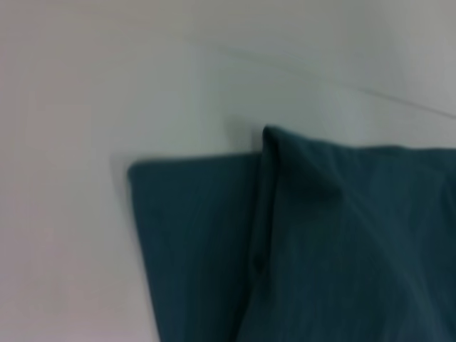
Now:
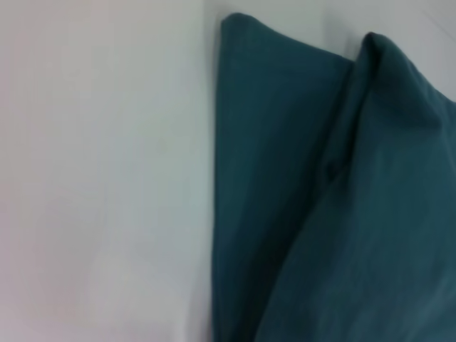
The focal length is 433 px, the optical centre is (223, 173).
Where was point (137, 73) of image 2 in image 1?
[62, 252]
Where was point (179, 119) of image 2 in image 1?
[111, 276]
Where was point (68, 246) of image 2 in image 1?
out of view
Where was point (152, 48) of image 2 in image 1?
[71, 225]
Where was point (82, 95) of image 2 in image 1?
[17, 293]
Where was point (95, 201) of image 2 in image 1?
out of view
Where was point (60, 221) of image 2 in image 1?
out of view
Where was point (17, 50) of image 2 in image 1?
out of view
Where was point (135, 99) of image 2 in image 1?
[66, 276]
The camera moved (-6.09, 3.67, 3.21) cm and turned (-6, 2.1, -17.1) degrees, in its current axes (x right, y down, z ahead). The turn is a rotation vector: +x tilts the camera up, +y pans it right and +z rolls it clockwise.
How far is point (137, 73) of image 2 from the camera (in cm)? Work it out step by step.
In image 1: (62, 252)
Lens distortion: small
Without the rotation = (62, 252) rotated by (6, -2.1, 17.1) degrees = (36, 154)
Parallax in x = 36 - 137 = -101 px
Pixels from centre = 36 - 223 = -187 px
Depth = (focal length · move right - pixels from centre · move ahead) / parallax = (433 · (-6.09) - (-187) · 3.21) / (-101) = (-2636.97 - (-600.27)) / (-101) = -2036.7 / (-101) = 20.2 cm
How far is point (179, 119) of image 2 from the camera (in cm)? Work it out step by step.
In image 1: (111, 276)
Lens distortion: small
Without the rotation = (111, 276) rotated by (6, -2.1, 17.1) degrees = (77, 191)
Parallax in x = 77 - 179 = -102 px
Pixels from centre = 77 - 223 = -146 px
Depth = (focal length · move right - pixels from centre · move ahead) / parallax = (433 · (-6.09) - (-146) · 3.21) / (-102) = (-2636.97 - (-468.66)) / (-102) = -2168.31 / (-102) = 21.3 cm
